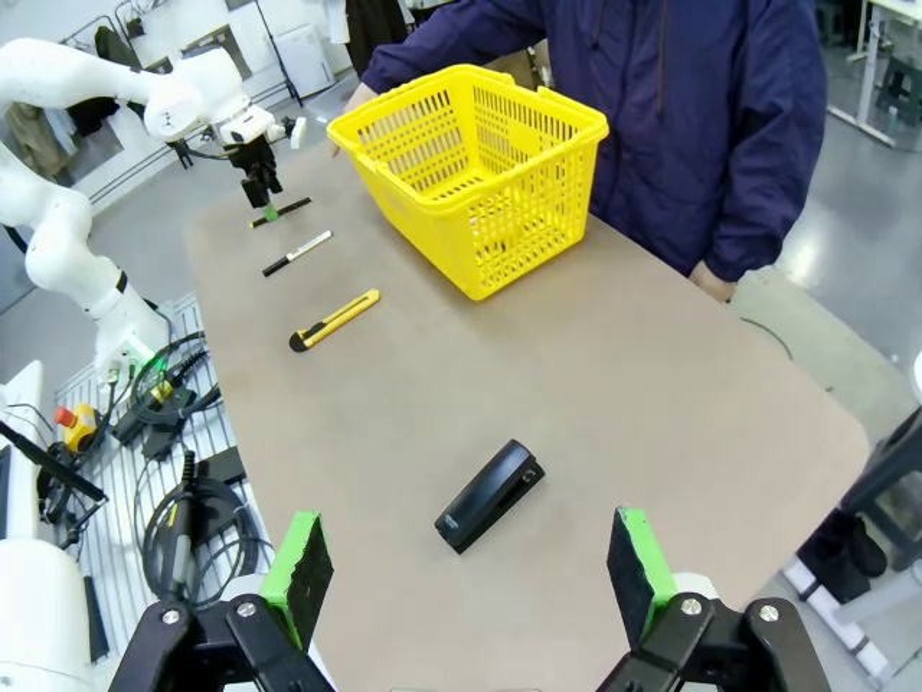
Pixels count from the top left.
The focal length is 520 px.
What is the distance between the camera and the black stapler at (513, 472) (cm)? 47.3 cm
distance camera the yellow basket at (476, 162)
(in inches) 33.8 in
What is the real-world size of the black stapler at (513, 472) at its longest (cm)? 11.3 cm
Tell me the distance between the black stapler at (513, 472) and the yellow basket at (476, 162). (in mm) 587 mm
